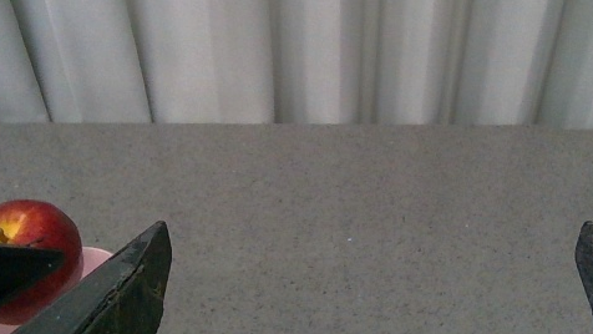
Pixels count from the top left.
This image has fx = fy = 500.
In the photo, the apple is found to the left of the gripper.
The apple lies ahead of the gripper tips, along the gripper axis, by 18 centimetres.
